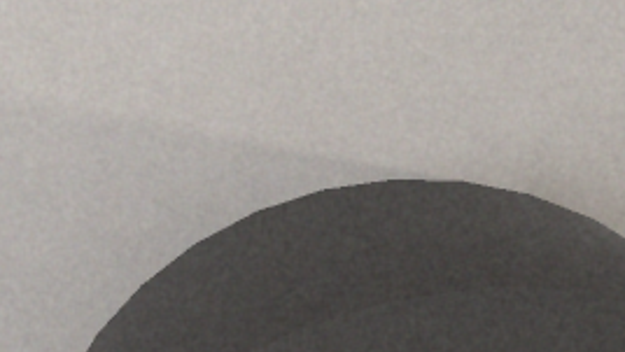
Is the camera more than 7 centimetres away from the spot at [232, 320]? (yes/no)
yes
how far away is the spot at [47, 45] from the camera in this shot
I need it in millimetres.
139 millimetres
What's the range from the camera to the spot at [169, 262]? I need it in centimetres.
14.8 centimetres
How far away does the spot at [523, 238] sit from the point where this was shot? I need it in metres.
0.121 metres
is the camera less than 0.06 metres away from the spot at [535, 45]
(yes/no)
no
